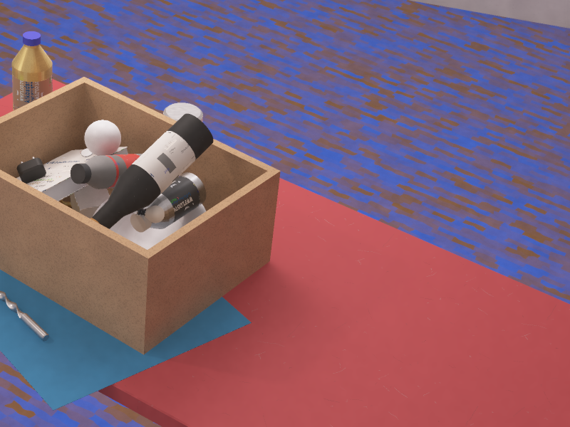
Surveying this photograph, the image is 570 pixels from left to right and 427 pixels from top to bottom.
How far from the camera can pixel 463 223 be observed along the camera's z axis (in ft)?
12.37

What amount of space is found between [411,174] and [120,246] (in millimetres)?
2370

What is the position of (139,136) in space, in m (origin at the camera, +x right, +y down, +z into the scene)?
(-0.234, -0.124, 2.006)

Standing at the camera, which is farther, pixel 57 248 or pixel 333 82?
pixel 333 82

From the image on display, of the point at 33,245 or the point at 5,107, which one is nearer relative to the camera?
the point at 33,245

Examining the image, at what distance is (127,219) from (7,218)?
19.9 centimetres

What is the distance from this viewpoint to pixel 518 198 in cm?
391.6

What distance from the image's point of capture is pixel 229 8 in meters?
4.82

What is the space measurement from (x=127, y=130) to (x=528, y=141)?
96.40 inches

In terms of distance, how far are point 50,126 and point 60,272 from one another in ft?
1.03

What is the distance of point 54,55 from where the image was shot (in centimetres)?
437.4

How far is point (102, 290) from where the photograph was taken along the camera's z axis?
175.1cm

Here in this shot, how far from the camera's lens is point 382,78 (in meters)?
4.48

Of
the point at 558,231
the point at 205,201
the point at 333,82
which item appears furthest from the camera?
the point at 333,82

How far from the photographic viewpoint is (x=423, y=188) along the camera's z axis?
12.820 feet

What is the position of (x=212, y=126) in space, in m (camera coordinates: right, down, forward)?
(-0.237, -0.286, 4.086)

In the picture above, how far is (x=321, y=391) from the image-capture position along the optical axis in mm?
1734
